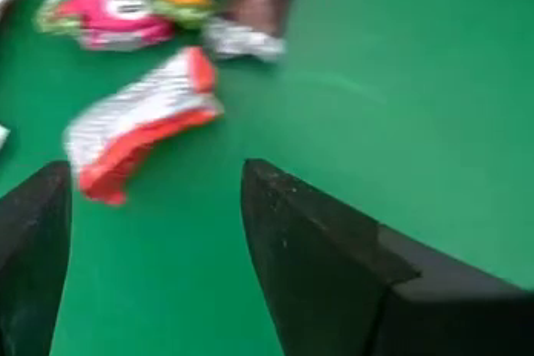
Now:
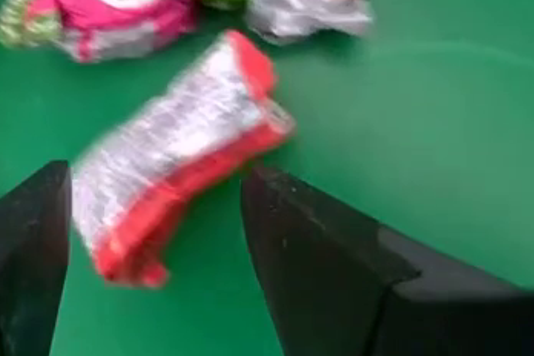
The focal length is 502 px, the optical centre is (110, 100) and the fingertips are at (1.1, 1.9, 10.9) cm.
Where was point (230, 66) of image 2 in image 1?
[187, 68]
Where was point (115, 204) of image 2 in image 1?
[98, 145]
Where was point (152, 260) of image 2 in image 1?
[119, 185]
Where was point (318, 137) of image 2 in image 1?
[238, 122]
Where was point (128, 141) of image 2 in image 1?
[112, 106]
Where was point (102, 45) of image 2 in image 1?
[105, 40]
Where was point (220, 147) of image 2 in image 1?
[171, 117]
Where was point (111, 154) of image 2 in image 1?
[99, 113]
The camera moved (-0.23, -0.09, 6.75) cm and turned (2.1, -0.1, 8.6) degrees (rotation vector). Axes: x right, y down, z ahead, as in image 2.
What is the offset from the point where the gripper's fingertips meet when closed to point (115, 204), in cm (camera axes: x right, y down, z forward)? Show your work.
In image 1: (98, 145)
Lens distortion: small
With the camera's turn undone = (98, 145) rotated by (-2.1, 0.1, -8.6) degrees = (107, 165)
Shift in y = 165 - 204 = -39 px
Pixels from centre = 165 - 100 = 65 px
Depth = (focal length * move down - pixels from centre * move ahead) / shift = (502 * (-0.09) - 65 * 6.75) / (-39) = (-45.18 - 438.75) / (-39) = -483.93 / (-39) = 12.4 cm
Right of the camera = (x - centre x) * depth / focal length = (115 - 110) * 12.4 / 502 = 0.1 cm
Down from the camera = (y - centre y) * depth / focal length = (204 - 100) * 12.4 / 502 = 2.6 cm
From the fingertips = (right, down, depth) - fingertips = (0.1, 2.6, 12.4) - (1.1, 1.9, 10.9) = (-1.0, 0.7, 1.5) cm
Between the fingers? maybe
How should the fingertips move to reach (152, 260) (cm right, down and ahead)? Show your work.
In image 1: (119, 185)
Lens distortion: small
With the camera's turn undone = (119, 185) rotated by (-2.1, 0.1, -8.6) degrees = (134, 202)
Shift in y = 202 - 260 = -58 px
Pixels from centre = 202 - 100 = 102 px
Depth = (focal length * move down - pixels from centre * move ahead) / shift = (502 * (-0.09) - 102 * 6.75) / (-58) = (-45.18 - 688.5) / (-58) = -733.68 / (-58) = 12.6 cm
Right of the camera = (x - centre x) * depth / focal length = (152 - 110) * 12.6 / 502 = 1.1 cm
Down from the camera = (y - centre y) * depth / focal length = (260 - 100) * 12.6 / 502 = 4.0 cm
From the fingertips = (right, down, depth) - fingertips = (1.1, 4.0, 12.6) - (1.1, 1.9, 10.9) = (0.0, 2.1, 1.7) cm
Between the fingers? no
